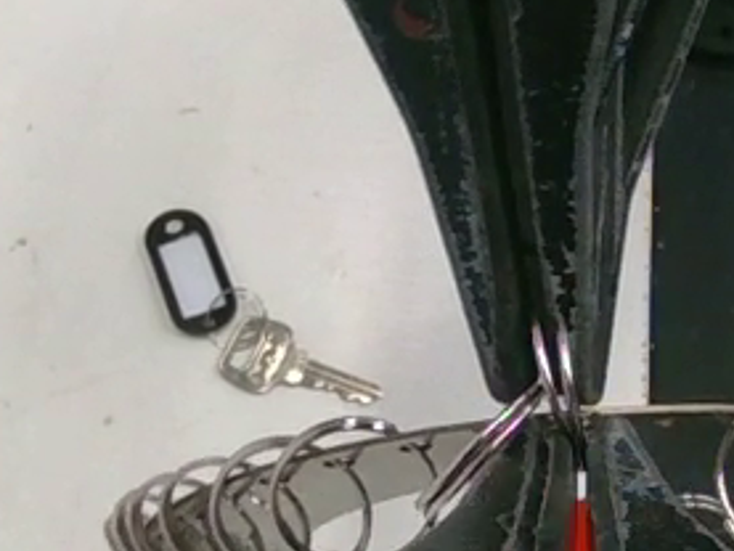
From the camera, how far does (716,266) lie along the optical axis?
38.1 centimetres

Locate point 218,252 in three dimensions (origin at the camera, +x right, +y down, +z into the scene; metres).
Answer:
(-0.046, -0.007, 0.391)

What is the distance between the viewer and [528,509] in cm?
10.6

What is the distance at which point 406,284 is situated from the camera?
1.261 feet

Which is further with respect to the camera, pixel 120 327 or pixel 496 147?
pixel 120 327

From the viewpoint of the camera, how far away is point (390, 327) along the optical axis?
1.242 feet

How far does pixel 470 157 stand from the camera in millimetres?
118

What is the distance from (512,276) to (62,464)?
26.9 centimetres

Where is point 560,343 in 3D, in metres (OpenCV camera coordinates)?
(0.022, 0.008, 0.129)

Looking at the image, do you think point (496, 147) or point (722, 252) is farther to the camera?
point (722, 252)

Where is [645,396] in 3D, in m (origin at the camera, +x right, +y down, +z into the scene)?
(0.090, 0.039, 0.363)

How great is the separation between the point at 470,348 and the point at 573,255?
0.253m

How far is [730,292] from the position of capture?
0.376m

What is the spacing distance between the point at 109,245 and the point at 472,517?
0.308 m

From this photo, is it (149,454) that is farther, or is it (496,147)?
(149,454)

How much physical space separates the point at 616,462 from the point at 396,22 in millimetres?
50

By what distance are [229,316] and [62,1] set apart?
0.456ft

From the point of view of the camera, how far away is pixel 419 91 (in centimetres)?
11.7

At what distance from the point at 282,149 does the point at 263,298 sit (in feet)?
0.182

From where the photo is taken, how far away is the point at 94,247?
39.7 cm

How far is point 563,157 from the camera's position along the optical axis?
11.6cm
